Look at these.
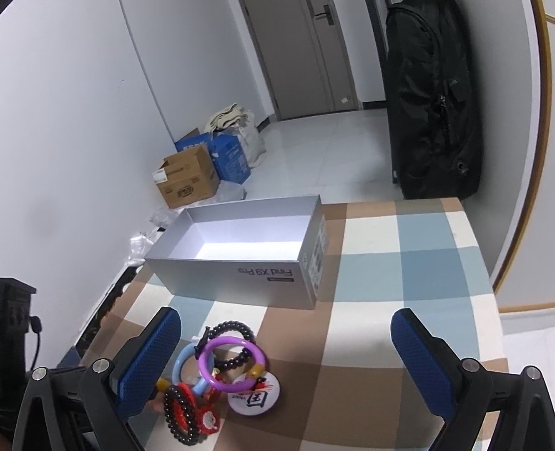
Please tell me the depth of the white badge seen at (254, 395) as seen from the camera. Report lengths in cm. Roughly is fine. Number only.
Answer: 16
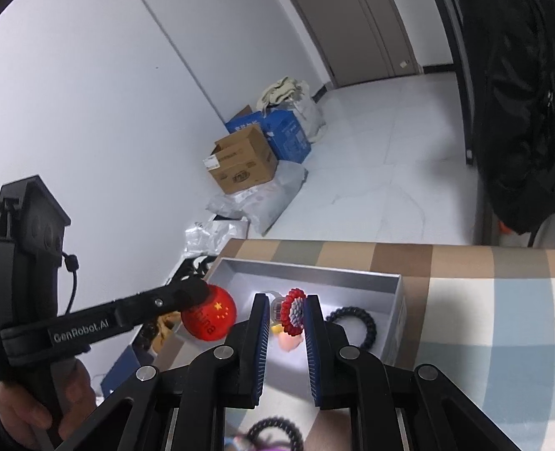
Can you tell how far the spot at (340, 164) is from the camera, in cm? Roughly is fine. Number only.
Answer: 122
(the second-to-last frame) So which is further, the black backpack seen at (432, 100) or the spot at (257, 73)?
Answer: spot at (257, 73)
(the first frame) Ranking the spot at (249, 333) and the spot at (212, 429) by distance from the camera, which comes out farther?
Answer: spot at (249, 333)
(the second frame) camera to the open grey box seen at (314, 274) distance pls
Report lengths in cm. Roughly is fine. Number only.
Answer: 20
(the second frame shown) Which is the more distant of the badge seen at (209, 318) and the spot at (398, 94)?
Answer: spot at (398, 94)
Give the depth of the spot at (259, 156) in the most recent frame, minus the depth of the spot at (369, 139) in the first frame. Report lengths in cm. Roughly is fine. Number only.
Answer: -50
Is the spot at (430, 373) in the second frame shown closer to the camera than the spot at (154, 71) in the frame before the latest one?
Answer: yes
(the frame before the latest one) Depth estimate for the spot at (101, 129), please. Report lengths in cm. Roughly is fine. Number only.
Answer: 89
